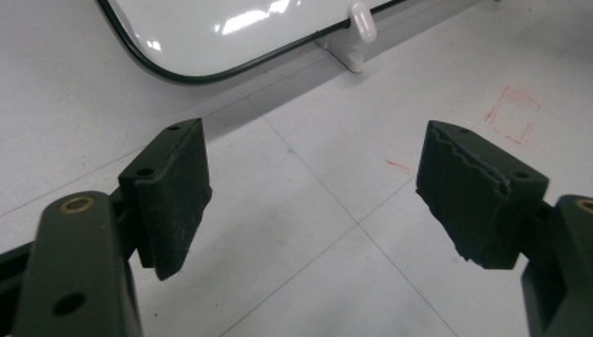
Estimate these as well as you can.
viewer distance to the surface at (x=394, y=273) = 13.5 centimetres
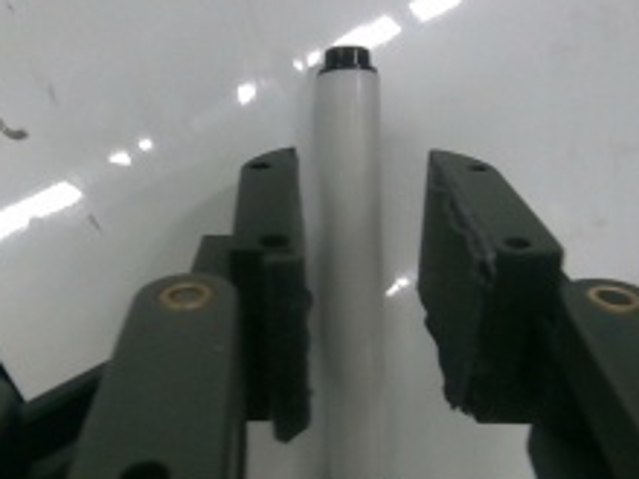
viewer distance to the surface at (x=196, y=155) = 10.6 centimetres
